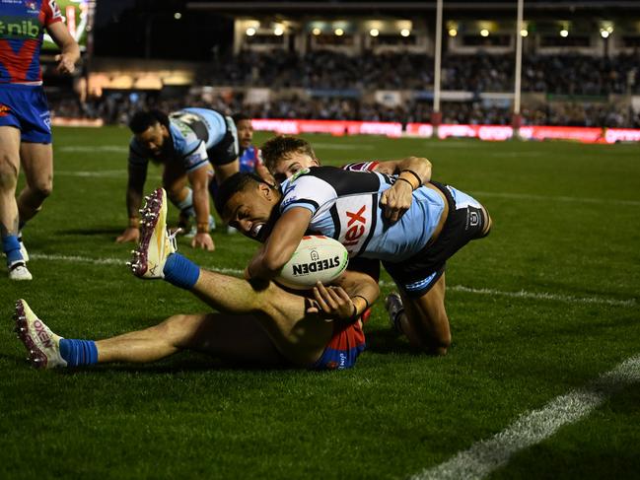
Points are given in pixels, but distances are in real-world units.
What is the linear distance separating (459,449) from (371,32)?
6523 centimetres

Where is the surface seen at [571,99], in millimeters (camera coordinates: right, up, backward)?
(14090, 7901, -56312)

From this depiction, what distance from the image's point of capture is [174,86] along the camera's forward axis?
7619 centimetres

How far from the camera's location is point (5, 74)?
295 inches

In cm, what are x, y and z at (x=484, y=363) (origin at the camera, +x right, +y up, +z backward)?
(85, -64, -521)

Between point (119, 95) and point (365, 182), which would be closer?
point (365, 182)

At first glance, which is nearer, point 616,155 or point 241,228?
point 241,228

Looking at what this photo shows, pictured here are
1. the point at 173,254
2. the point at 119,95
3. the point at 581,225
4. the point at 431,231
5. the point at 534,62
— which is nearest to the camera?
the point at 173,254

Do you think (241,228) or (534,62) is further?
(534,62)

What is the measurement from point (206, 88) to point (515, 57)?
2013 centimetres

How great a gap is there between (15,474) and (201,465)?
617 mm

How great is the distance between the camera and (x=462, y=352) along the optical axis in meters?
5.49

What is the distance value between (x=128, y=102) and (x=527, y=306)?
62.6 meters

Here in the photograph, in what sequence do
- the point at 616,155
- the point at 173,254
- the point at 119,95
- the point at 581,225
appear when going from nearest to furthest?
1. the point at 173,254
2. the point at 581,225
3. the point at 616,155
4. the point at 119,95

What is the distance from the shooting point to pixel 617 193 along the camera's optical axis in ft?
57.1

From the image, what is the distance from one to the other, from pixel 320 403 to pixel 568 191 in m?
14.3

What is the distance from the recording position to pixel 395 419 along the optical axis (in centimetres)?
408

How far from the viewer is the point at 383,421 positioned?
4.05 m

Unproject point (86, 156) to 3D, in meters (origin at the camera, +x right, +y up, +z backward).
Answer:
(-5.93, 2.13, -25.52)

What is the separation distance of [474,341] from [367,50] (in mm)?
62335

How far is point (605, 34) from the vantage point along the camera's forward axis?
61.8m

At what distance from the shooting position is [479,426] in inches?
158

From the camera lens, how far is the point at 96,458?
3525 millimetres
